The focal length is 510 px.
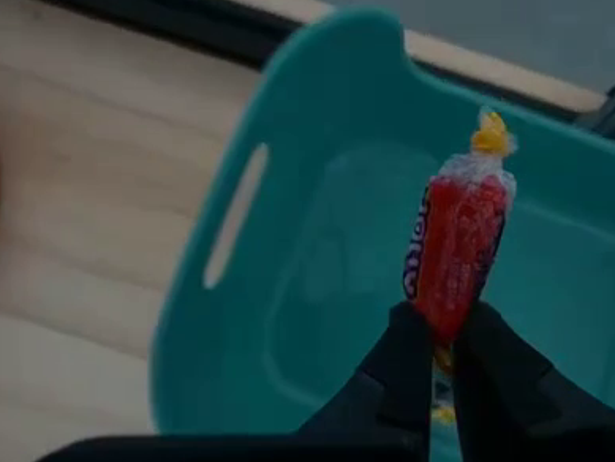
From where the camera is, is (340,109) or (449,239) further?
(340,109)

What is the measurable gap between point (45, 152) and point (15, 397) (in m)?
0.101

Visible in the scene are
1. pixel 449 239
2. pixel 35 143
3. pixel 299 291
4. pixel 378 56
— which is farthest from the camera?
pixel 35 143

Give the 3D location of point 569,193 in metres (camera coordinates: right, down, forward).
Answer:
(0.109, -0.015, 0.200)

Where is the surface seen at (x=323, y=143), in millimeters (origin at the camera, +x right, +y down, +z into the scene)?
(7, -35, 206)

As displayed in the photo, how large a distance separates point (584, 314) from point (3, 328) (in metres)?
0.241

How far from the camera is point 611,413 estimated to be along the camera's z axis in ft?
0.187

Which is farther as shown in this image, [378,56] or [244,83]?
[244,83]

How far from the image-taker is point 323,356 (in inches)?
8.29

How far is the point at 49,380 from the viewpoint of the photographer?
8.72 inches

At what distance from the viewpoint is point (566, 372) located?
0.203 meters

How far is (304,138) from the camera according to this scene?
0.189 metres

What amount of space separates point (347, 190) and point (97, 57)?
0.126 meters

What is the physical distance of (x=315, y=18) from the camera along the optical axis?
0.223 meters

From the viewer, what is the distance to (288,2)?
0.227m

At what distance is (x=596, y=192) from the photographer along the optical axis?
0.627 feet

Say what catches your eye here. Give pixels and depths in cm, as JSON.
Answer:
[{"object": "red candy", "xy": [457, 253], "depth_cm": 9.1}]

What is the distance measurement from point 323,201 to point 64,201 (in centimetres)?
11.0
